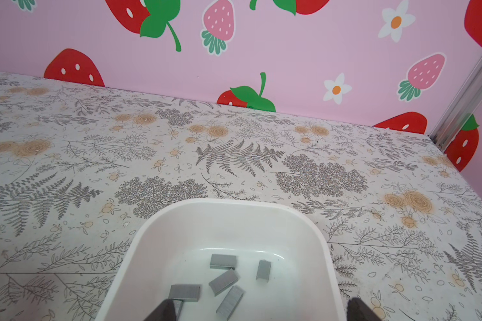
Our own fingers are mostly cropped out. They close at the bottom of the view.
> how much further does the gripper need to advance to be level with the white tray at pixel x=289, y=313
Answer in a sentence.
Projected onto the approach axis, the distance from the fingertips to the white tray at pixel x=289, y=313 comes to 7.2 centimetres.
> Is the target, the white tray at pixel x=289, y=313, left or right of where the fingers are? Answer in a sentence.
From the hand's current position, the white tray at pixel x=289, y=313 is to the right.
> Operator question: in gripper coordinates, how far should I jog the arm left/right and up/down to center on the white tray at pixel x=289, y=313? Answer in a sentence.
In the gripper's frame, pointing the fingers straight at the white tray at pixel x=289, y=313 calls for a shift of 2.9 centimetres right and 10.6 centimetres down.
